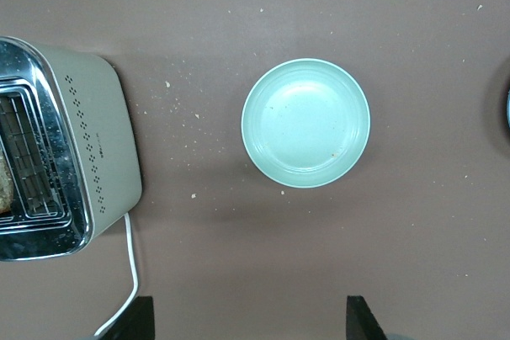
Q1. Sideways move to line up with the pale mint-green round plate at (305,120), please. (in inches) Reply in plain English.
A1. The left/right gap between the gripper fingers and the pale mint-green round plate measures 2.5in to the right.

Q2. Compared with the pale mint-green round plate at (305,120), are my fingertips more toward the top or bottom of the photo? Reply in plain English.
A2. The fingertips are nearer the bottom of the photo than the pale mint-green round plate at (305,120).

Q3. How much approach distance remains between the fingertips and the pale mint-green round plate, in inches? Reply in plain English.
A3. The approach-axis offset between the TCP and the pale mint-green round plate is 14.5in.

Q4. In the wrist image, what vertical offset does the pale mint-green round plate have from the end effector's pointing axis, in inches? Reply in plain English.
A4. In the eye-in-hand camera, the up/down gap between the gripper's aim and the pale mint-green round plate is 4.9in up.

